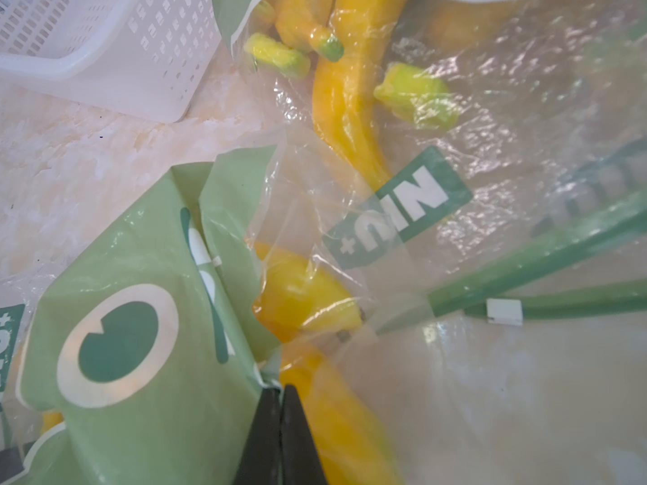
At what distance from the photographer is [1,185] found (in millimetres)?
310

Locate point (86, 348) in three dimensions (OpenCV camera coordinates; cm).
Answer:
(-8.7, 3.6, 10.1)

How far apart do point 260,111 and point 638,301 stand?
0.245 m

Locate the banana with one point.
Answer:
[335,444]

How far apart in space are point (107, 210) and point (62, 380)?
20.8 centimetres

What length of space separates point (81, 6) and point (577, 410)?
60.0 centimetres

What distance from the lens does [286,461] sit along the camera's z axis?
67 mm

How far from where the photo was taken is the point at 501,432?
15.9 cm

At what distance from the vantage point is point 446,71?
0.423 ft

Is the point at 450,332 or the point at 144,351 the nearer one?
the point at 144,351

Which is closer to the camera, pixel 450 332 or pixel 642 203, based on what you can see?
pixel 642 203

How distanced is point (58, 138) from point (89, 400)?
35.0 cm

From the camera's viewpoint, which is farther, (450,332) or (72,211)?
(72,211)

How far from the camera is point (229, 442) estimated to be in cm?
8.8

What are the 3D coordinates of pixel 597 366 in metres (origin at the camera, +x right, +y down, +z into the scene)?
(0.124, 0.053, 0.159)

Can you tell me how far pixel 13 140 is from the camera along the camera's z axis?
0.329 metres

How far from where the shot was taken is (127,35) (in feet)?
0.542

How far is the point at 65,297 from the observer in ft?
0.379
